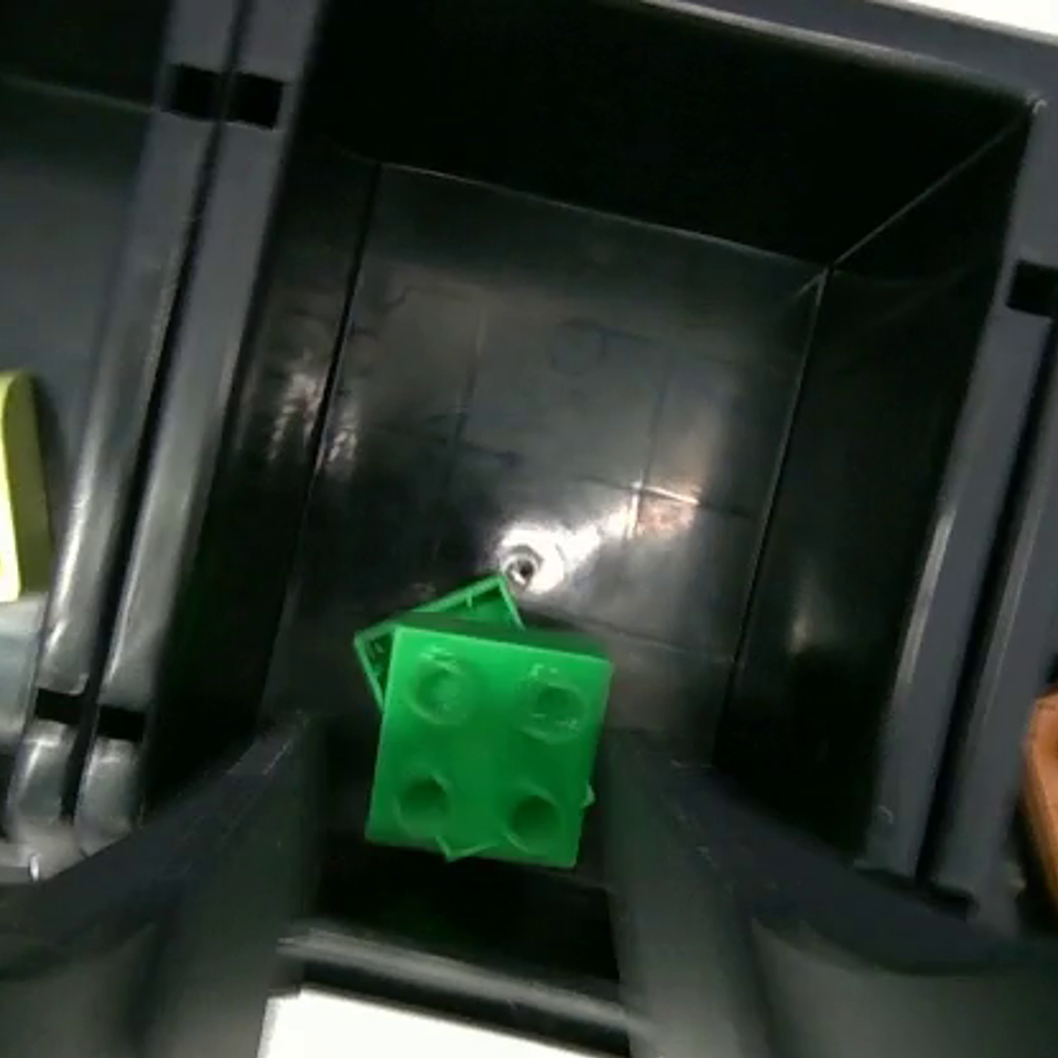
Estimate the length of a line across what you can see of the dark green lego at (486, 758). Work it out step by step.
Actual size ≈ 3.3 cm
Edge pixels: (473, 853), (505, 629)
Size in the image = sqrt((505 - 473)^2 + (853 - 629)^2) = 226 px
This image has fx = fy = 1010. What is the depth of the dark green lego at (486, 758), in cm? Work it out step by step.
Depth = focal length * actual size / size in the image = 1010 * 3.3 / 226 = 14.7 cm
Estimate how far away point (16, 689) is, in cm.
21.7
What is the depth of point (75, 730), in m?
0.14
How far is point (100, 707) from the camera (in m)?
0.14
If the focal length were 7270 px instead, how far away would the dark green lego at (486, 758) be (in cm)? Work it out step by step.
Depth = focal length * actual size / size in the image = 7270 * 3.3 / 226 = 106.2 cm
